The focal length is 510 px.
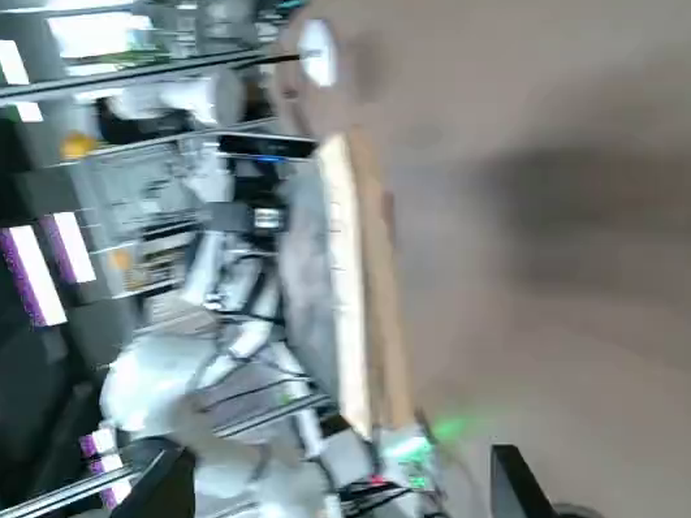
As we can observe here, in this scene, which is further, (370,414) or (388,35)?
(388,35)

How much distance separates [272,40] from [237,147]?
100.4cm

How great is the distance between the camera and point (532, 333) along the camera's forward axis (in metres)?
0.666

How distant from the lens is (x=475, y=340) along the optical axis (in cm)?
81.9

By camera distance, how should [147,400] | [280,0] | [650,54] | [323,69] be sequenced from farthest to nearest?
[280,0] > [323,69] > [147,400] > [650,54]

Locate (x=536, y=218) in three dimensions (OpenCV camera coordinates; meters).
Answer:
(0.232, -0.050, 0.598)

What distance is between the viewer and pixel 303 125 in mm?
1400

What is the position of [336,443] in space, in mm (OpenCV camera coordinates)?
(-20, 420, 1138)

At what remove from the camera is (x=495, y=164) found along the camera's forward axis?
64.9 cm

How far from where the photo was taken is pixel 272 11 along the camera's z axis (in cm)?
128.8

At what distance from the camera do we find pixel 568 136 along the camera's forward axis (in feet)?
1.700

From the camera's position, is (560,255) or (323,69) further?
(323,69)

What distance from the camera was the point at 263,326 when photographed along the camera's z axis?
0.712 meters

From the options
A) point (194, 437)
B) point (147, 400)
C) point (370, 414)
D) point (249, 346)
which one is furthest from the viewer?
point (194, 437)

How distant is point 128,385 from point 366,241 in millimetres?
662

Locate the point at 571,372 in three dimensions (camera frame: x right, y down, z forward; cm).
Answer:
(28.2, 14.2, 60.8)

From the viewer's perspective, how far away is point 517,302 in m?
0.680

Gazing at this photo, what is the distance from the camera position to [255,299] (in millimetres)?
683

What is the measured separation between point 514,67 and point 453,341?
49.6cm

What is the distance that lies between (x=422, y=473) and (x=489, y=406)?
388 millimetres

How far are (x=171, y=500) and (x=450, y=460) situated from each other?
103.6 centimetres

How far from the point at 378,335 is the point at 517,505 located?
18.0 cm

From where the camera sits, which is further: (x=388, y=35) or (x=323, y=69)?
(x=323, y=69)
